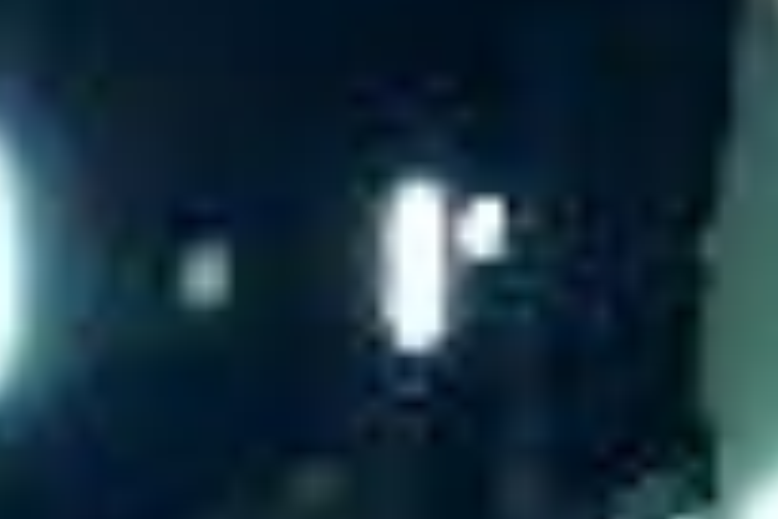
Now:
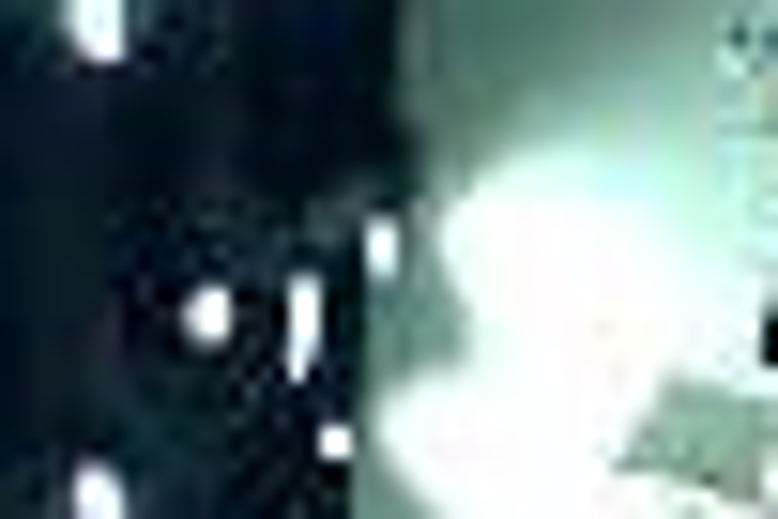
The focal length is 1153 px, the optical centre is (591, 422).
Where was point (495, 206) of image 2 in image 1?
out of view
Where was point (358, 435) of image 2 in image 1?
out of view
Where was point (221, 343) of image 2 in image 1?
out of view
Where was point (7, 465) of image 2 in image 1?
out of view
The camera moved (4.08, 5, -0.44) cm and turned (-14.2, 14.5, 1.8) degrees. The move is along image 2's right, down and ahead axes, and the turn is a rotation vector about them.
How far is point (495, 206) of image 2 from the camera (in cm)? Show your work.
Match in image 1: out of view, so can't triangulate
Depth ≈ 644.1 cm
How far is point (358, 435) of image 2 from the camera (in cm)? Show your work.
Match in image 1: out of view, so can't triangulate
Depth ≈ 728.6 cm
